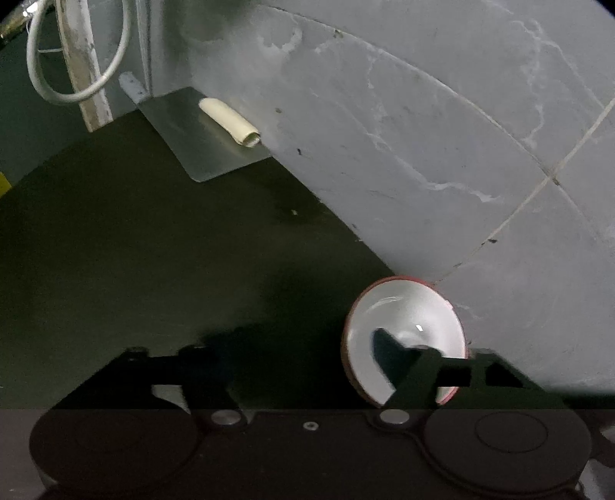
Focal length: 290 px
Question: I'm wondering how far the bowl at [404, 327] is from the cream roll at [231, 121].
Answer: Around 238 mm

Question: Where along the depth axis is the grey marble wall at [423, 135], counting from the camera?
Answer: Around 141 mm

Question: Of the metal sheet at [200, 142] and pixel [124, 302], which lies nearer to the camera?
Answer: Pixel [124, 302]

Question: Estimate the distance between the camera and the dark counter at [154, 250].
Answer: Around 192 mm

